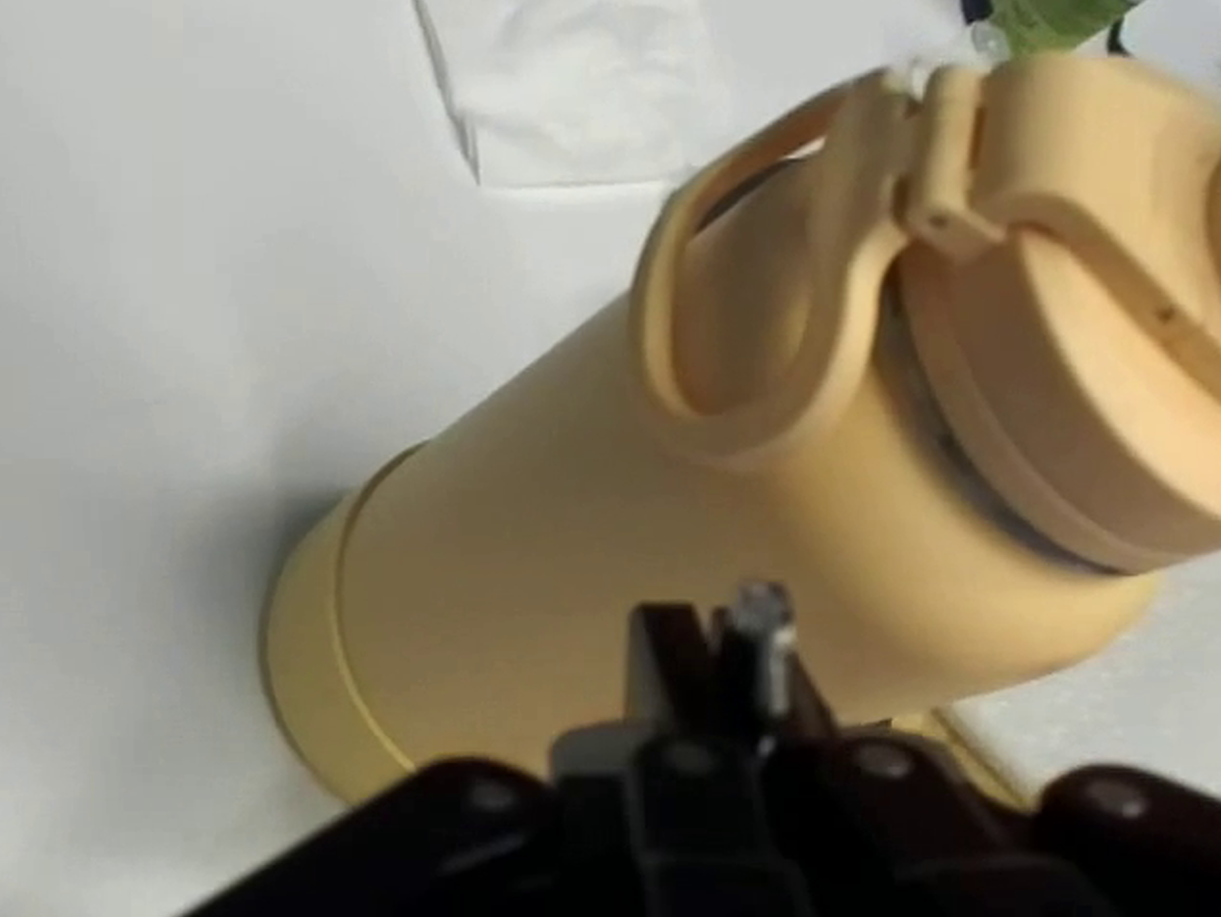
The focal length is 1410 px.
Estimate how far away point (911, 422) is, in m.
0.188
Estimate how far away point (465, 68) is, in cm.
44.3
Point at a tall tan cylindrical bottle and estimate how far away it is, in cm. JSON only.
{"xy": [1015, 345], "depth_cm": 17.3}
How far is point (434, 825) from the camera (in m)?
0.116
